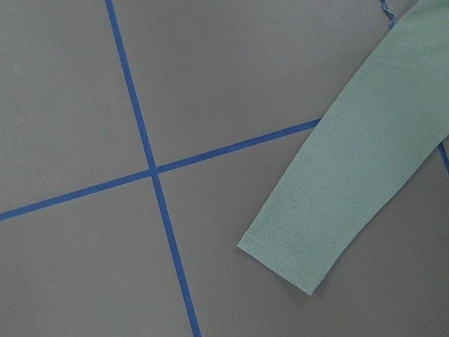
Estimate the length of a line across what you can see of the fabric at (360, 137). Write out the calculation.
Physical size: about 14.4 cm
Endpoints: (328, 111), (410, 177)
Apparent size = sqrt((410 - 328)^2 + (177 - 111)^2) = 105 px
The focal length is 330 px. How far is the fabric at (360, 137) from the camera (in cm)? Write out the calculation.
Distance = focal length * physical size / apparent size = 330 * 14.4 / 105 = 45.3 cm
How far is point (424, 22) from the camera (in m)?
0.482
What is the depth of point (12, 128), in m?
0.480
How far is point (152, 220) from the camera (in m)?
0.455
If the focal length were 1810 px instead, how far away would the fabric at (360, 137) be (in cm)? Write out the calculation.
Distance = focal length * physical size / apparent size = 1810 * 14.4 / 105 = 248.2 cm
